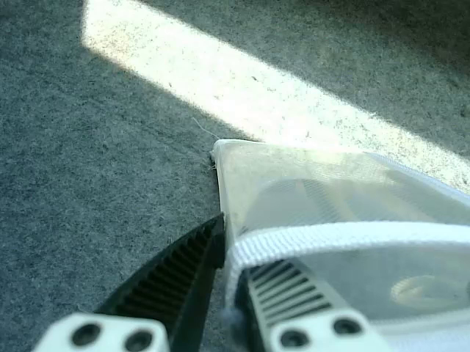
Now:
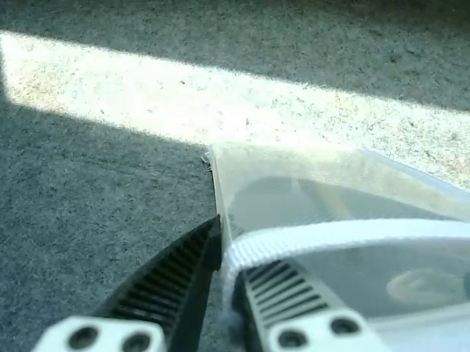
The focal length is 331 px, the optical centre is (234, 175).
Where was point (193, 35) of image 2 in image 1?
[276, 35]
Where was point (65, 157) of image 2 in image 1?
[124, 119]
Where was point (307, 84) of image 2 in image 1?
[374, 114]
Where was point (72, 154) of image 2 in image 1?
[131, 118]
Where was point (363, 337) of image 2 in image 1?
on the gripper
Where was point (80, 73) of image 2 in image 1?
[158, 42]
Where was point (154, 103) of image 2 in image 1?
[222, 90]
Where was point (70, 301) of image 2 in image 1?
[94, 259]
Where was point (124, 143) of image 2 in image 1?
[184, 121]
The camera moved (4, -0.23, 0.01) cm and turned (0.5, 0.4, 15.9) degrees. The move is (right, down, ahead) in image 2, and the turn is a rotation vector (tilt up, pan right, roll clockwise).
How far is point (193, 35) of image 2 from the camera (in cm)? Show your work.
Match in image 1: (276, 35)
Lens distortion: small
With the camera's turn undone = (276, 35) rotated by (-0.5, -0.4, -15.9) degrees = (234, 33)
Shift in x = 234 − 193 = 41 px
Pixels from centre = 234 − 234 = 0 px
Depth = (focal length × move right − pixels from centre × move ahead) / shift = (331 × 4 − 0 × 0.01) / 41 = (1324 − 0) / 41 = 1324 / 41 = 32.3 cm
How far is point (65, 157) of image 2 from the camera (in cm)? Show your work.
Match in image 1: (124, 119)
Lens distortion: small
With the camera's turn undone = (124, 119) rotated by (-0.5, -0.4, -15.9) degrees = (111, 154)
Shift in x = 111 − 65 = 46 px
Pixels from centre = 111 − 234 = -123 px
Depth = (focal length × move right − pixels from centre × move ahead) / shift = (331 × 4 − (-123) × 0.01) / 46 = (1324 − (-1.23)) / 46 = 1325.23 / 46 = 28.8 cm
